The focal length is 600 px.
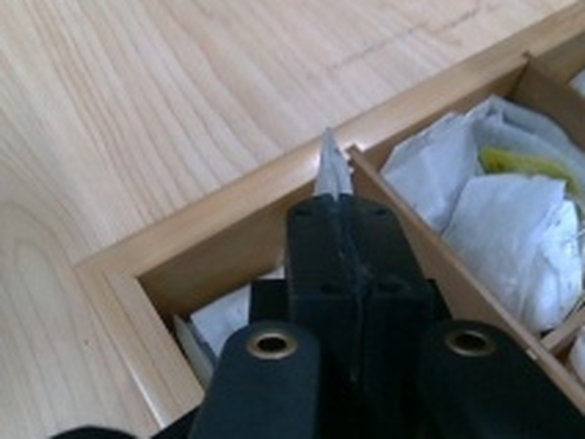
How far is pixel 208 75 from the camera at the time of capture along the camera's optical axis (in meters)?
0.29

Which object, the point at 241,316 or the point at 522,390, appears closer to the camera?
the point at 522,390

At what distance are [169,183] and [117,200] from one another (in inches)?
0.89

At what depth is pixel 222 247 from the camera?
15.8cm

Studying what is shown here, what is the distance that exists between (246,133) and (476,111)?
0.11m

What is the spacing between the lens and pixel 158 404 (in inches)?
5.10

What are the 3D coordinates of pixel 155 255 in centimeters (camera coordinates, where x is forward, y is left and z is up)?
(14.9, 3.4, -0.9)

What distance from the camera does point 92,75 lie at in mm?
286

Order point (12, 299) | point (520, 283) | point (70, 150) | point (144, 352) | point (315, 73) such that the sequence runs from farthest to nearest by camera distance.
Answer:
point (315, 73), point (70, 150), point (12, 299), point (520, 283), point (144, 352)

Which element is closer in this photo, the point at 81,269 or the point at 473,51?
the point at 81,269

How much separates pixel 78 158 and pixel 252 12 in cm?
12.1

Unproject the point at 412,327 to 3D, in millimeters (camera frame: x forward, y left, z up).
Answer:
(77, -15, -14)

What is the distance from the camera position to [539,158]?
17.5 centimetres

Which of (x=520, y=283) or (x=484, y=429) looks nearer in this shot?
(x=484, y=429)

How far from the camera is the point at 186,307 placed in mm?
169

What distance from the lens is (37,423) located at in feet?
0.66

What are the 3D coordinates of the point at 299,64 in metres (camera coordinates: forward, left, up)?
(0.290, -0.003, 0.075)

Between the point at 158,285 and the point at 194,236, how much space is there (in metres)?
0.02

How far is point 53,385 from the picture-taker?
0.21 m

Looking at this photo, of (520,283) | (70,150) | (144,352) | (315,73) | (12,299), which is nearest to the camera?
(144,352)

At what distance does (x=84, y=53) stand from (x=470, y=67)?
0.20 meters

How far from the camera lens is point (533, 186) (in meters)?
0.17

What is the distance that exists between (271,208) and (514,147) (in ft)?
0.26
